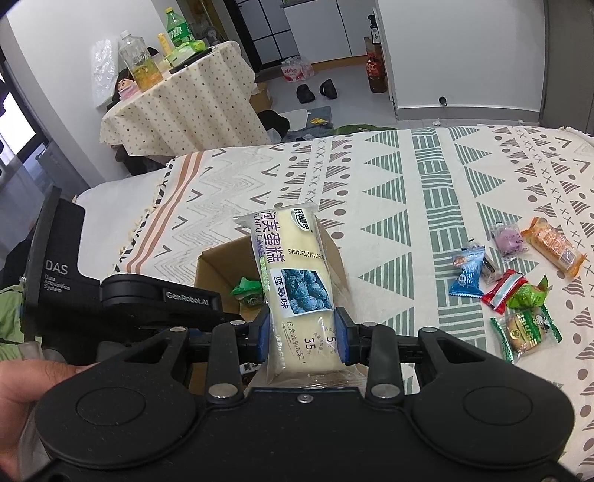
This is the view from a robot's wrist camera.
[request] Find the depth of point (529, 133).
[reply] 0.407 metres
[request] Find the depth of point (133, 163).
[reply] 1.195 metres
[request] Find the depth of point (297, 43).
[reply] 2.089 metres
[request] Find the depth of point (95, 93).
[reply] 1.115 metres
